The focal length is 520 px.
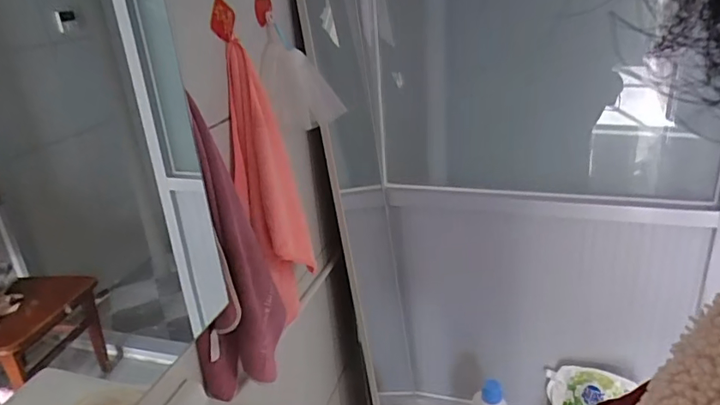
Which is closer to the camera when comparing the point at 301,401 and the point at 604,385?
the point at 301,401

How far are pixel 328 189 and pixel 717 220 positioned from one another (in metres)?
0.980

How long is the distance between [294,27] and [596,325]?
1.232 m

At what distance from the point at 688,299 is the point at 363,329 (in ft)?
3.290

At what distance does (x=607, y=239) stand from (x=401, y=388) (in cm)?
94.2

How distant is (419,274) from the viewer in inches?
70.24

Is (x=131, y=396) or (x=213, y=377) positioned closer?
(x=131, y=396)

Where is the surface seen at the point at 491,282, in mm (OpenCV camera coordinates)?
(425, 258, 1653)

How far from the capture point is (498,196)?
1.439m

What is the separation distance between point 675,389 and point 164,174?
5.825 feet

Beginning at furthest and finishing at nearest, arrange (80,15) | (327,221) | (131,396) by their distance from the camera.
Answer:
(80,15) > (327,221) > (131,396)

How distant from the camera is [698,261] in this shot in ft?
4.444

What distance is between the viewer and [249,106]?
0.859 meters

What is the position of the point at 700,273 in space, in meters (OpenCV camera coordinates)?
(0.927, 0.193, 1.371)

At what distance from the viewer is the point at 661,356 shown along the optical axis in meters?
1.460

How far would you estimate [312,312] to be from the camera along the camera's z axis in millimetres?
1291

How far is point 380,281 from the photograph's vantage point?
179.4 cm

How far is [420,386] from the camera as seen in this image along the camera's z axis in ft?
6.306

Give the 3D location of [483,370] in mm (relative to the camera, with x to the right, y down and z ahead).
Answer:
(430, 579, 1787)

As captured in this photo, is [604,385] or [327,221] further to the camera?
[604,385]

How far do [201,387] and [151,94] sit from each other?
1.127 metres

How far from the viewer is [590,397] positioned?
158.0 centimetres

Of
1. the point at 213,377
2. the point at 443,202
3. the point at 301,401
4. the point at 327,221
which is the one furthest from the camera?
the point at 443,202
